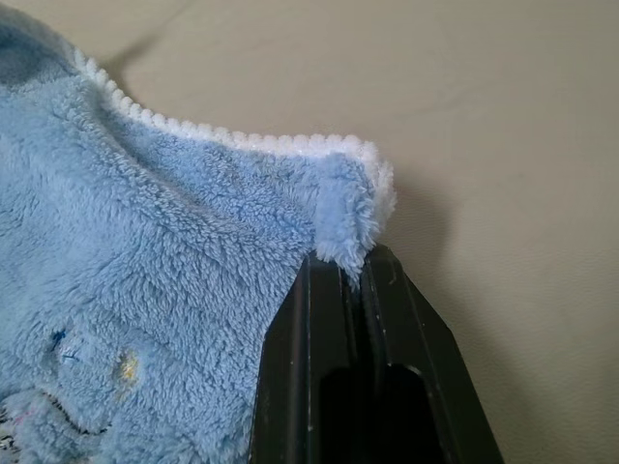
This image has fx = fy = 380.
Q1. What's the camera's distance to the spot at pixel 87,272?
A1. 0.097 metres

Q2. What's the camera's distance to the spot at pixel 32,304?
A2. 0.096 metres

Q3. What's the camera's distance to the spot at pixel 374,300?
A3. 0.070 metres

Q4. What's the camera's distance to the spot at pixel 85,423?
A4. 0.083 metres

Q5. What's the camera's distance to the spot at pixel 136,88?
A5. 0.142 metres

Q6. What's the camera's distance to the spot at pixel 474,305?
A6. 0.093 metres

